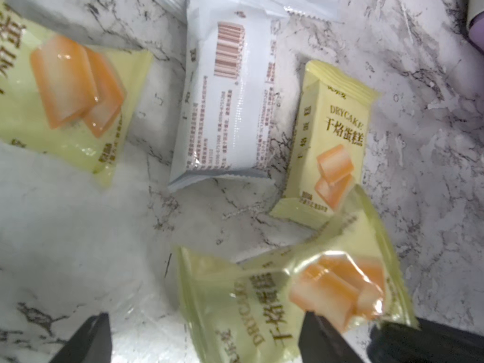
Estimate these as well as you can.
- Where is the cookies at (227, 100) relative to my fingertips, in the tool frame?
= right: 1.1 cm, then up: 4.7 cm, then forward: 6.4 cm
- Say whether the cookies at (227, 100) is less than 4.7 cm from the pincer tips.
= nope
